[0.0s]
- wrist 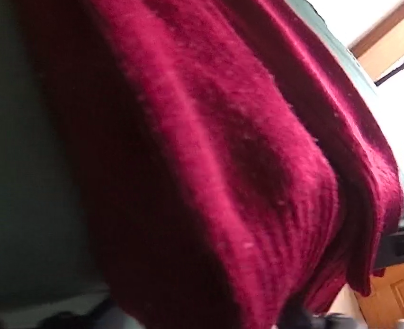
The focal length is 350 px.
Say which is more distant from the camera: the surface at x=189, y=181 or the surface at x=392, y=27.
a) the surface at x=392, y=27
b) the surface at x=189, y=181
a
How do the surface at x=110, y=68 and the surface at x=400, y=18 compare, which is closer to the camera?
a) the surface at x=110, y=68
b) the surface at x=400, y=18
a
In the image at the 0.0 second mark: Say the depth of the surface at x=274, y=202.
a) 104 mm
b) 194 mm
a
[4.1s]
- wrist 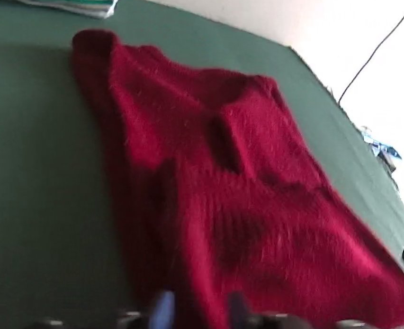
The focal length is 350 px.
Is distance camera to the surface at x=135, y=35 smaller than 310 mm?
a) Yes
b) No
b
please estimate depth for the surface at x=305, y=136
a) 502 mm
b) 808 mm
a
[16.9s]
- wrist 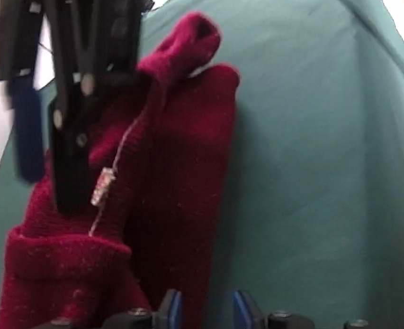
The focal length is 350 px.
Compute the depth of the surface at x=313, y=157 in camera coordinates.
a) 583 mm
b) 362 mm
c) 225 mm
c
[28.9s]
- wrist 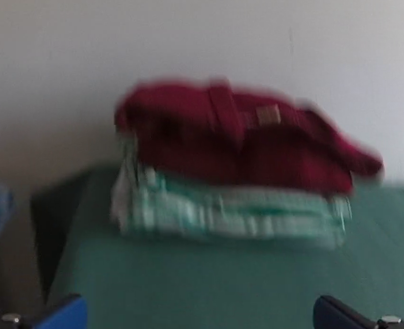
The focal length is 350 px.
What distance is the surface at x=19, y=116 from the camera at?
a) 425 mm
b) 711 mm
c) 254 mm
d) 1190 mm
a
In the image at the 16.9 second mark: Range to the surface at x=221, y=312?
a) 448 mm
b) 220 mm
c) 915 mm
b
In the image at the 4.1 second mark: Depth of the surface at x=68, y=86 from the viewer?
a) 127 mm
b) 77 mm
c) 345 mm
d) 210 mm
c
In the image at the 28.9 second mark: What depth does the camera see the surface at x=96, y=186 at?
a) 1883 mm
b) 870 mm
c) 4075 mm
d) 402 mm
d
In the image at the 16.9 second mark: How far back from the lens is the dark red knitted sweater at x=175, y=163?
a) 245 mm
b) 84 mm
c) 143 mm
a
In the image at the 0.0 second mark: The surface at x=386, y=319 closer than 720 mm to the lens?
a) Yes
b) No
b
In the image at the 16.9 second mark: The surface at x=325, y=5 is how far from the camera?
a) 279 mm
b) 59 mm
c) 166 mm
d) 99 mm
a
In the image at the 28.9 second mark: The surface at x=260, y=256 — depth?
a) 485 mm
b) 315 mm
b
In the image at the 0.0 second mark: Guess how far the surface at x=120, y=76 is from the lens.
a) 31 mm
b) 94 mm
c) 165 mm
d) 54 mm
b
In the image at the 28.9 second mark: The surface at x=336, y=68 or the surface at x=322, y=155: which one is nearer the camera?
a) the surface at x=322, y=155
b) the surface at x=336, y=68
a
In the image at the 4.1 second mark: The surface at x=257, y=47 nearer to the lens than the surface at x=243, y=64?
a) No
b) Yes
a
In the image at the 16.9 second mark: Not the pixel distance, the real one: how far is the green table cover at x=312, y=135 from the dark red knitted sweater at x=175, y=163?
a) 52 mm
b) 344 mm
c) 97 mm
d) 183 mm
c
